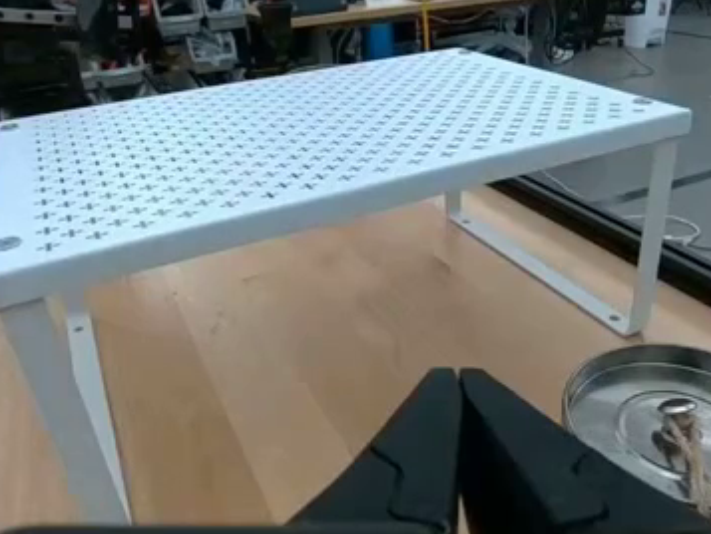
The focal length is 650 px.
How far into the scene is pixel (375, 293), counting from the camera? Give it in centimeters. The depth is 47.4 cm.
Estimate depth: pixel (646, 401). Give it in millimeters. Close to 219 mm.
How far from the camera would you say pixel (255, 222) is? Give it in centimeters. 25.8 cm from the camera.
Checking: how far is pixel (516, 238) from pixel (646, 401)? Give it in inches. My estimate is 12.8 in.
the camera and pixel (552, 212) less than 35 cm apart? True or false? false
